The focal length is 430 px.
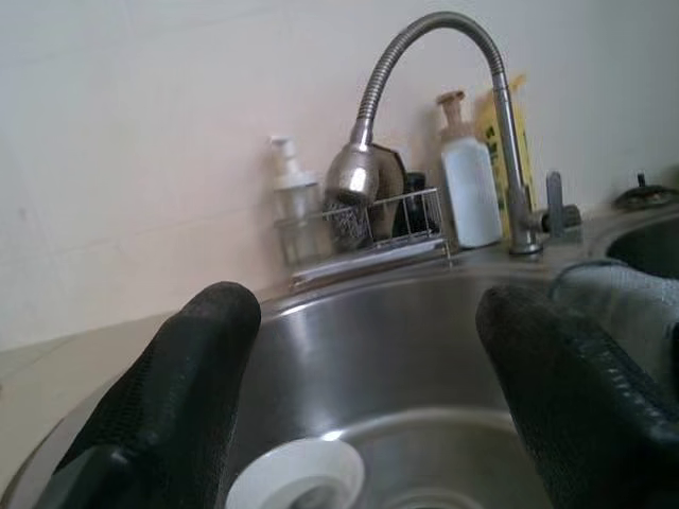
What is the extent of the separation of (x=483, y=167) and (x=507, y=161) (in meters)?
0.047

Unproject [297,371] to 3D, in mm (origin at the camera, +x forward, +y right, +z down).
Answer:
(454, -46, 124)

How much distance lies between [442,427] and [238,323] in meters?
0.437

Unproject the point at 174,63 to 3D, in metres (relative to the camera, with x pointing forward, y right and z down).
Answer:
(0.530, -0.206, -0.236)

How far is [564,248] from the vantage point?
0.457 m

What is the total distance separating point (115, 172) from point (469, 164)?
0.439m

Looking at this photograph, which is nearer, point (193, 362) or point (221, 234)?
point (193, 362)

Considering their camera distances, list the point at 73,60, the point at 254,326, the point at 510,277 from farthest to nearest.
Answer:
the point at 73,60 > the point at 510,277 > the point at 254,326

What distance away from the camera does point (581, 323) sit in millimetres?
72

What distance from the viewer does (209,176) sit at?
550 millimetres

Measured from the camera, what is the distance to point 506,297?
0.304ft

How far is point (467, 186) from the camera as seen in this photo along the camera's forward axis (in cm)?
51.2

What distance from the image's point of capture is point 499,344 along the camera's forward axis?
0.296 ft

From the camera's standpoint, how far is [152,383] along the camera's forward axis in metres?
0.063

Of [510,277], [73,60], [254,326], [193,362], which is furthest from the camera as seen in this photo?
[73,60]

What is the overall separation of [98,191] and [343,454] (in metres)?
0.435

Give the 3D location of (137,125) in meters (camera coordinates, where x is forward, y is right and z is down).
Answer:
(0.537, -0.255, -0.161)

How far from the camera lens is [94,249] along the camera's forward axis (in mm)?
556

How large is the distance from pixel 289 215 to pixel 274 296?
3.92 inches

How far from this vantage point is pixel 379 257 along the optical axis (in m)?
0.507

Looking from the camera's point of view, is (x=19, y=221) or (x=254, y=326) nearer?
(x=254, y=326)

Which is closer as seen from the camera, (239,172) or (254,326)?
(254,326)

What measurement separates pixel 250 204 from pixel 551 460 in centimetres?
51.9
